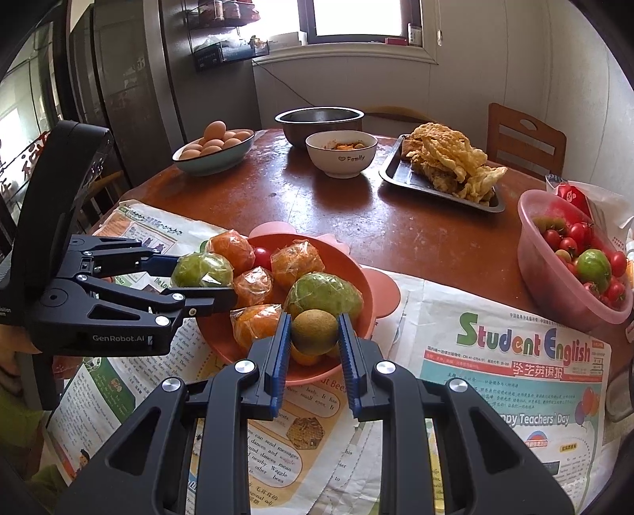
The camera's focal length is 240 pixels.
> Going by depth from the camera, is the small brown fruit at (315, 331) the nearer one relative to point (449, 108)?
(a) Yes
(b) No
a
